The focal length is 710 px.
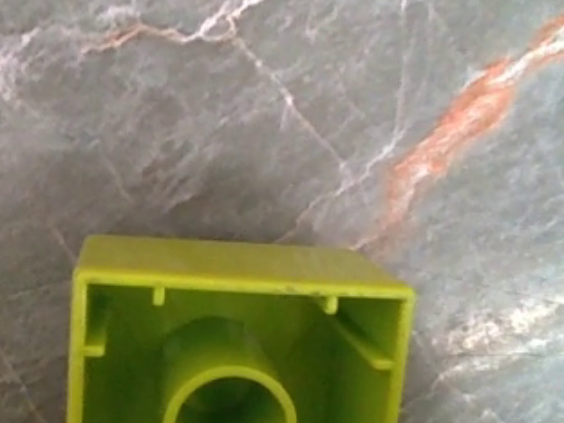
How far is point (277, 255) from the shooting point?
0.076 meters

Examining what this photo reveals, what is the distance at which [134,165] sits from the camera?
0.084 m

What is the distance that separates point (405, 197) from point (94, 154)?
1.52 inches

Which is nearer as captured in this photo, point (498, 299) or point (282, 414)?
point (282, 414)

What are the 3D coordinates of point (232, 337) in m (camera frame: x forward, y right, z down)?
(0.075, -0.005, 0.013)

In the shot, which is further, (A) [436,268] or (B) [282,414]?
(A) [436,268]

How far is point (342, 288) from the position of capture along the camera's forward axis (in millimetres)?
67

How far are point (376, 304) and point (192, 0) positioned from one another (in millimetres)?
40

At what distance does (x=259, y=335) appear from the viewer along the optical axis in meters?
0.083

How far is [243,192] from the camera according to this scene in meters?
0.087

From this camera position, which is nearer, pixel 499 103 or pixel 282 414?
pixel 282 414

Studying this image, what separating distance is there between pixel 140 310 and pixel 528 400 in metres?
0.054

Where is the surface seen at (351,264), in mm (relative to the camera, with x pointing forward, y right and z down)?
(76, 7, 6)

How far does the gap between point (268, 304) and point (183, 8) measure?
0.036 m

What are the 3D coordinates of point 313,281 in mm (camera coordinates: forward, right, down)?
(68, 3, 7)

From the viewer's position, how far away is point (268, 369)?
7.1 cm

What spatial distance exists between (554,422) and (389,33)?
0.183ft

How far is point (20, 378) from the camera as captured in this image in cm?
8.5

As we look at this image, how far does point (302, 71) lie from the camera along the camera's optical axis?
87 millimetres

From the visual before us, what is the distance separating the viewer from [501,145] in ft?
0.306

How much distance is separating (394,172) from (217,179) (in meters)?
0.022
